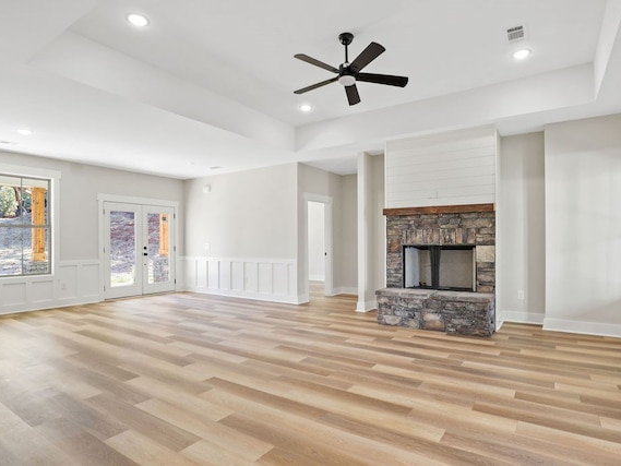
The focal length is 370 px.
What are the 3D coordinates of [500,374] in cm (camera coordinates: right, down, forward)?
(164, 122, 313)

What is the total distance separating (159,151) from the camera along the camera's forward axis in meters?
6.18

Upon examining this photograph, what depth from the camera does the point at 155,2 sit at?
2968 millimetres

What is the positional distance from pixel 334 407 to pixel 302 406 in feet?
0.74

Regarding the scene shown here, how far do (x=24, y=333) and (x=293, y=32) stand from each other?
4880 mm

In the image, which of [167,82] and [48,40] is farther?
[167,82]

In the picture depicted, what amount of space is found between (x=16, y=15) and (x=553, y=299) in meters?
6.00

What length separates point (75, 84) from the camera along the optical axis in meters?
3.64

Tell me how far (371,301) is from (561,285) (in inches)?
108

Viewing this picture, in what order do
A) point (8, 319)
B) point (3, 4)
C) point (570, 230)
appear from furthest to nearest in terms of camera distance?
point (8, 319), point (570, 230), point (3, 4)

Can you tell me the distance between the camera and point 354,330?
189 inches

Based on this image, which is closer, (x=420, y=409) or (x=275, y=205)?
(x=420, y=409)

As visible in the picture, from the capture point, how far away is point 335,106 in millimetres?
5244

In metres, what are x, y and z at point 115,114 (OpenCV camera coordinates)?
(-2.28, -1.39, 4.43)

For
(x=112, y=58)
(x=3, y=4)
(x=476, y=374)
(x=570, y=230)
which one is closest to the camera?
(x=3, y=4)

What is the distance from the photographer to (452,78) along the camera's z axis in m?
4.30

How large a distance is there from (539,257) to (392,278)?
6.62 feet

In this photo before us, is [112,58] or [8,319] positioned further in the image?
[8,319]

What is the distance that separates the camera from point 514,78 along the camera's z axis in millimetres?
4273

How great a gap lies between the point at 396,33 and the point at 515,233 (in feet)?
10.8

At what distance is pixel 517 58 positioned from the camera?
381cm

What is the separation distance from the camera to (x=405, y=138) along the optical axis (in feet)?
17.5

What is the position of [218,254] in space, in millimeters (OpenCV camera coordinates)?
(-1991, 478, 8182)
